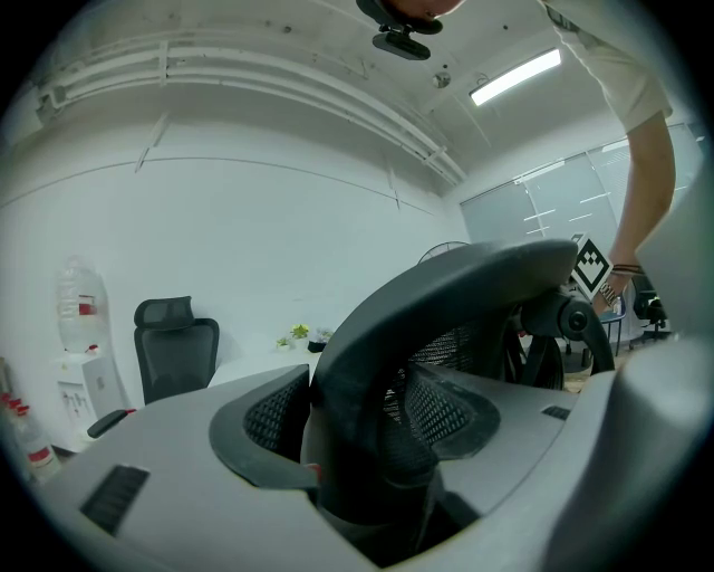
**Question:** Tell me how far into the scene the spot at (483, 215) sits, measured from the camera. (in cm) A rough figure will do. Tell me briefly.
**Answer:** Maybe 251 centimetres.

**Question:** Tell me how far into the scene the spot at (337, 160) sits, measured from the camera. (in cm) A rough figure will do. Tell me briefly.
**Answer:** Maybe 172 centimetres.

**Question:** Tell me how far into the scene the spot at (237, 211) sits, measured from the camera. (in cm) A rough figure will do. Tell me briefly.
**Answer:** Maybe 105 centimetres.

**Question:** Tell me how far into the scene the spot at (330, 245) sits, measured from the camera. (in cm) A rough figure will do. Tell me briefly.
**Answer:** Maybe 144 centimetres.

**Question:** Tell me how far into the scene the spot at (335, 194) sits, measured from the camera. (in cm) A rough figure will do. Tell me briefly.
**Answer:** Maybe 159 centimetres.

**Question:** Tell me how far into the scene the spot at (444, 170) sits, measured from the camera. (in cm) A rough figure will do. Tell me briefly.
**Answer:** Maybe 243 centimetres.

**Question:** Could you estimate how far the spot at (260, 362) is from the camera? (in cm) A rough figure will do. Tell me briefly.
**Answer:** It's roughly 82 centimetres from the lens.

